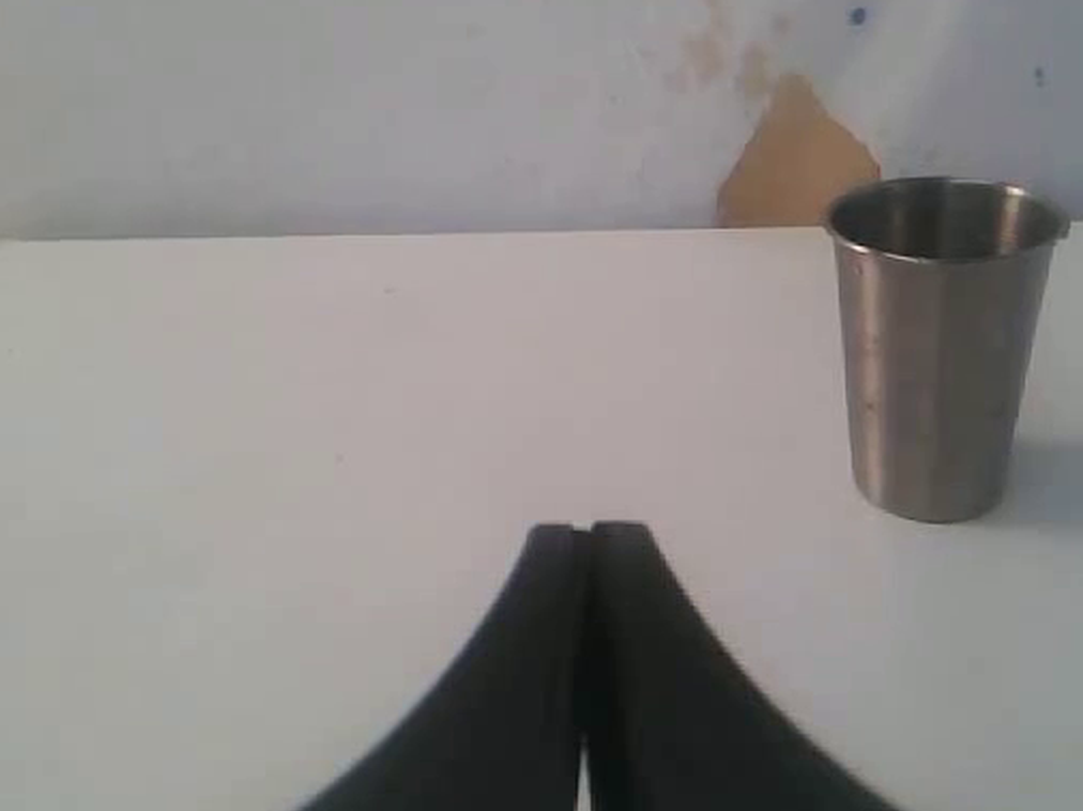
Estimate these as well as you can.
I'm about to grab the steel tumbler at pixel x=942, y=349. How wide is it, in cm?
around 7 centimeters
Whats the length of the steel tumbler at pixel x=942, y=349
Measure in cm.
around 14 centimeters
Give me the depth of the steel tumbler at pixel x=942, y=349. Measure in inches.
around 15 inches
